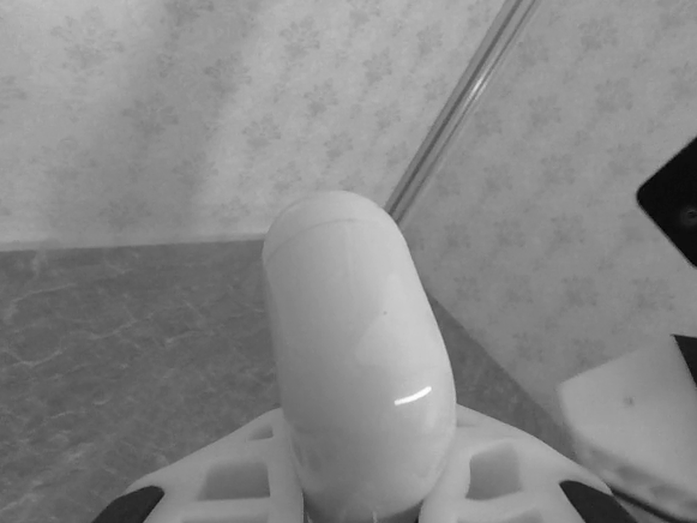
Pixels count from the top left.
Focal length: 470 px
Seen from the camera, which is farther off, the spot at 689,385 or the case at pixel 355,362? the spot at 689,385
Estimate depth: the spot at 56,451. 35.2 cm
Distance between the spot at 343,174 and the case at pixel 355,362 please 71.8 cm
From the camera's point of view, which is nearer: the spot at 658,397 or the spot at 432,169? the spot at 658,397
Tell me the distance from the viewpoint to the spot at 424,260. 88.1 cm
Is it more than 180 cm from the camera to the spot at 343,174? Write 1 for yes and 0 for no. 0
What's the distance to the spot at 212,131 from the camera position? 55.4 cm
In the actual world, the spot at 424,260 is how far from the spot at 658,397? 73.7 cm
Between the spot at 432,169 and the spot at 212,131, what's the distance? 42.3 cm
